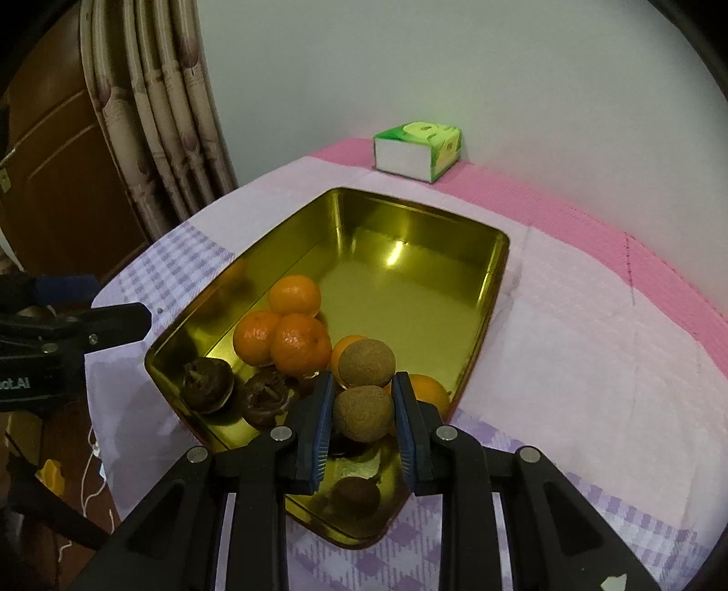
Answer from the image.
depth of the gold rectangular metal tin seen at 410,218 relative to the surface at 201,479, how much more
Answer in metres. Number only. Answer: 0.189
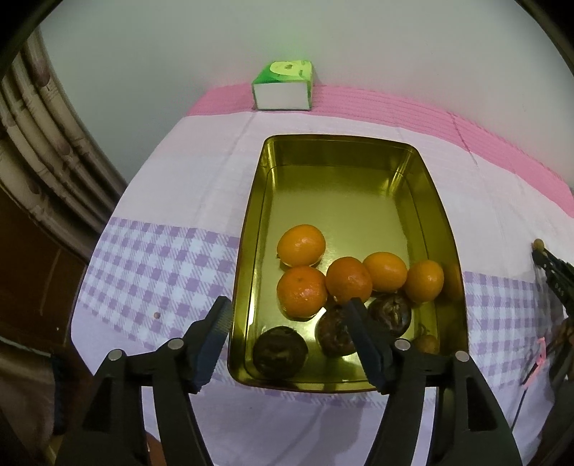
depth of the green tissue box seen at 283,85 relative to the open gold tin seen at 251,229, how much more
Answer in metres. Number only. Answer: 0.108
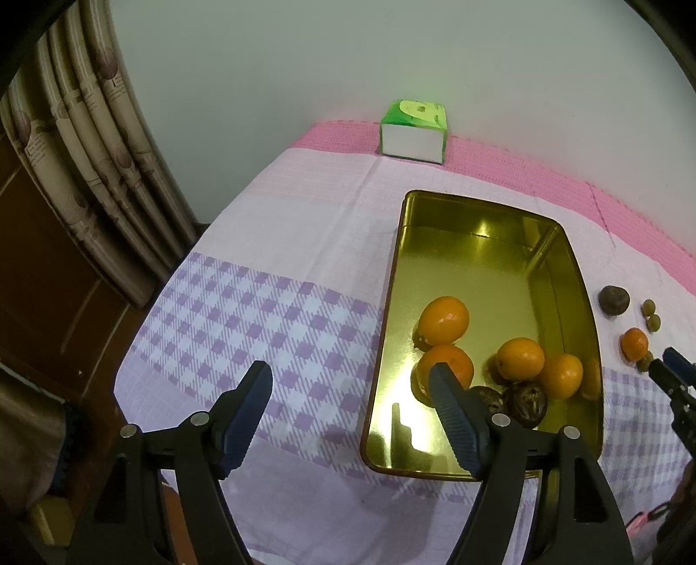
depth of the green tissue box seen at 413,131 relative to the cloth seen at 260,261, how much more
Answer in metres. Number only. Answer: 0.056
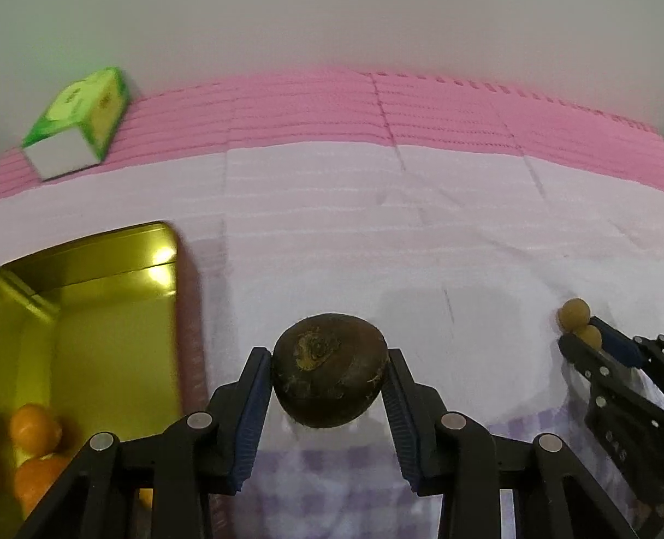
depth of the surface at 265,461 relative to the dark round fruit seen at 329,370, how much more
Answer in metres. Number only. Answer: 0.061
